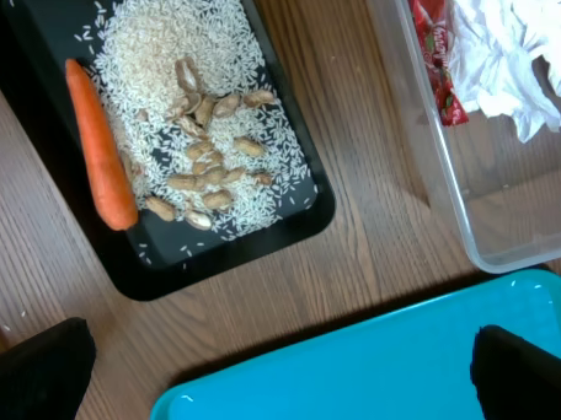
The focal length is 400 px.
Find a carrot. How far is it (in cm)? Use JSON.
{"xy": [112, 192], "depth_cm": 30.9}
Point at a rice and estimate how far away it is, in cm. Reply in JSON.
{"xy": [175, 21], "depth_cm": 29.7}
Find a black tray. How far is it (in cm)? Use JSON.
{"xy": [25, 62], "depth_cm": 30.0}
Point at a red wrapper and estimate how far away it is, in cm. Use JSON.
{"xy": [450, 111], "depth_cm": 27.9}
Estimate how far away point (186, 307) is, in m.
0.364
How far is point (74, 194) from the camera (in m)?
0.317
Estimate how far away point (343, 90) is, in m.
0.320
